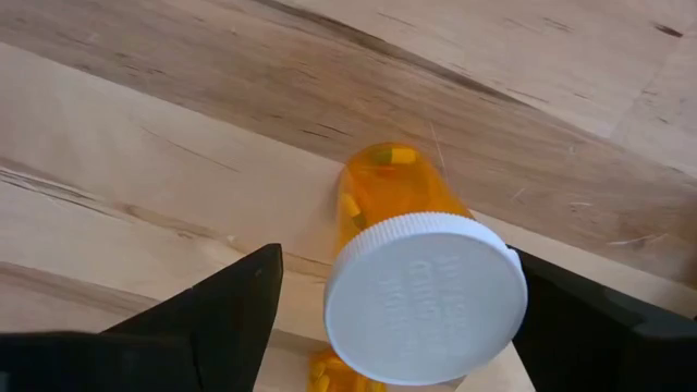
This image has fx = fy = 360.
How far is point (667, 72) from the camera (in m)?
0.12
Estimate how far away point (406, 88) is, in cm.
12.0
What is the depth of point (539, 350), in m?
0.08
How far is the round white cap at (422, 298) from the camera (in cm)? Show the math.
Actual span ~ 4.4 cm
Endpoints: (325, 298), (526, 298)
Apparent span = 526 - 325 = 201 px
Distance from the camera = focal length * actual span / apparent span = 360 * 4.4 / 201 = 7.9 cm
